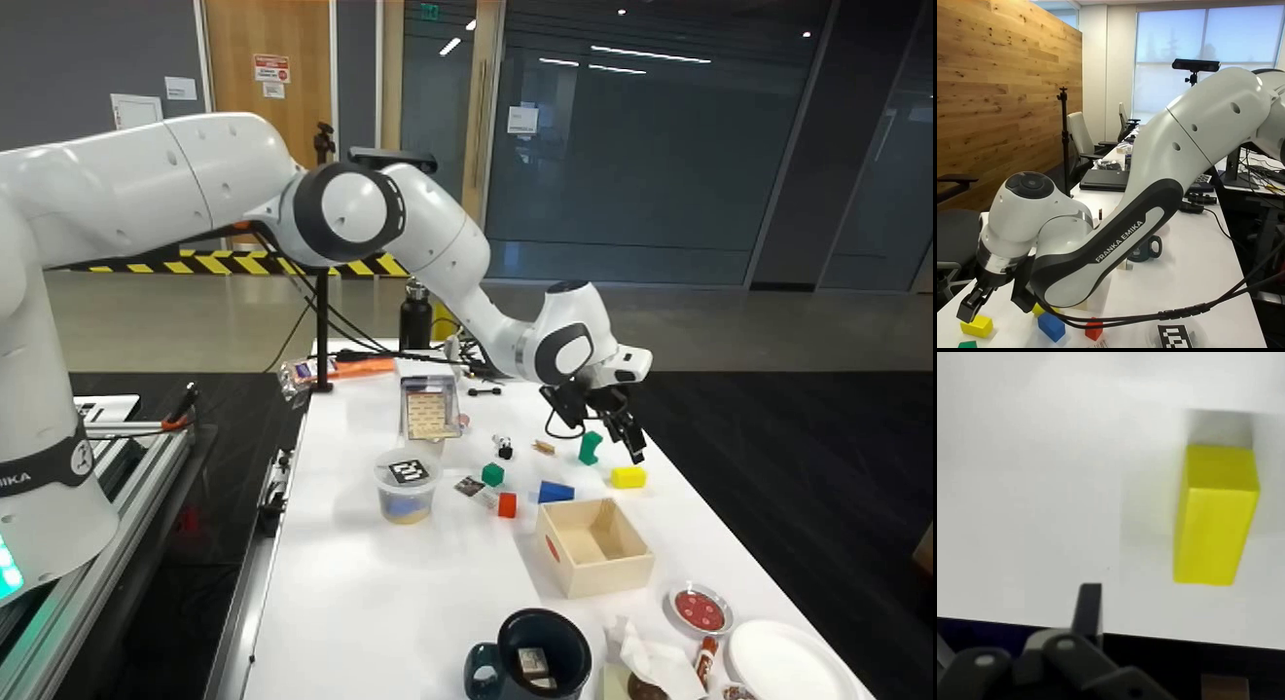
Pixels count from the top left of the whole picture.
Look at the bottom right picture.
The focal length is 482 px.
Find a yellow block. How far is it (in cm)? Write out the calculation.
Pixel: (1214, 529)
Opposite edges: (1208, 584), (1225, 446)
Size in the image = √((1225 − 1208)² + (584 − 446)²) = 139 px
Actual size ≈ 6.3 cm
Depth = focal length × actual size / size in the image = 482 × 6.3 / 139 = 21.8 cm
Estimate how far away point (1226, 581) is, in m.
0.224
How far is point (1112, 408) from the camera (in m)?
0.202
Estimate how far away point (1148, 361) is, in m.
0.185
